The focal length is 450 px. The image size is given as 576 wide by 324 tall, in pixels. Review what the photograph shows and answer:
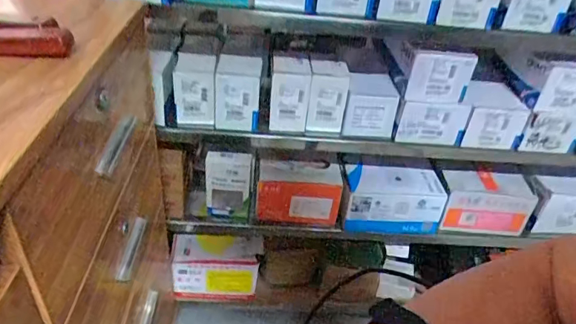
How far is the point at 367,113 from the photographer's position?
0.768 meters

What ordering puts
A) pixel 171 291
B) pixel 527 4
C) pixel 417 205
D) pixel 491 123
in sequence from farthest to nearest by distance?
pixel 171 291 → pixel 417 205 → pixel 491 123 → pixel 527 4

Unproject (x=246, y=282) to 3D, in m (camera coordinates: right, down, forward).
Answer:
(-0.093, 0.272, 1.013)

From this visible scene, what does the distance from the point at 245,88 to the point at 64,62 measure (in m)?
0.325

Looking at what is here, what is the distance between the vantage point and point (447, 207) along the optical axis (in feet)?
2.872

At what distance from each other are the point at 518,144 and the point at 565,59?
0.155 meters

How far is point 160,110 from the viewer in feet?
2.480

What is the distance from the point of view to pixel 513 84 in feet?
2.486

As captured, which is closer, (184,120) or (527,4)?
(527,4)

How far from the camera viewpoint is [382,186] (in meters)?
0.877

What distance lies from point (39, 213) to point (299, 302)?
0.815 meters

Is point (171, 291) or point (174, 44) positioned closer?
point (174, 44)

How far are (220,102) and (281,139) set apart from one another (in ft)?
0.417

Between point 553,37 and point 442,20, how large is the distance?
19.6 centimetres

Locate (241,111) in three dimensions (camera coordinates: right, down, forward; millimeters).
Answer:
(-77, -84, 750)

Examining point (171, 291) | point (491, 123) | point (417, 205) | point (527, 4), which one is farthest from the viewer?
point (171, 291)

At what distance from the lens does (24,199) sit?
329 mm

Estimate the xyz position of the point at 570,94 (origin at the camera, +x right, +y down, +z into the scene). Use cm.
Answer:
(46.5, -11.2, 73.9)

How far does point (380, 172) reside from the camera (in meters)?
0.913

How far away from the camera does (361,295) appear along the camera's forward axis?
3.412ft

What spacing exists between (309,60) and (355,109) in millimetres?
117

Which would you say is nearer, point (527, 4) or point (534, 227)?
point (527, 4)

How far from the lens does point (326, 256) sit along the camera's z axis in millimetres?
1008
